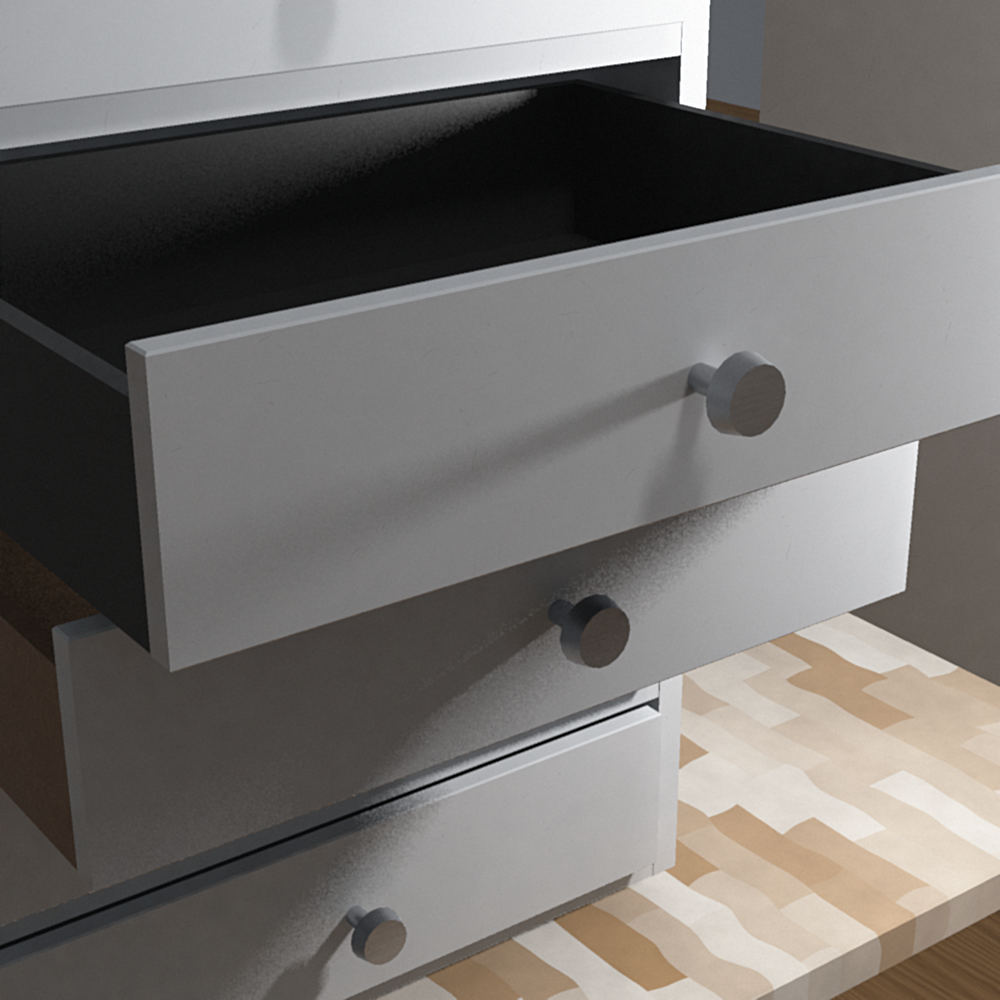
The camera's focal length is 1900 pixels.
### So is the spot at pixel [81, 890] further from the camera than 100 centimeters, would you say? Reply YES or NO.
NO

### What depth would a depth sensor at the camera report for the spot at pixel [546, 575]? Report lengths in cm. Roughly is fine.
Estimated at 71 centimeters.

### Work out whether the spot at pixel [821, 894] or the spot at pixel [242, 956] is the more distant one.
the spot at pixel [821, 894]

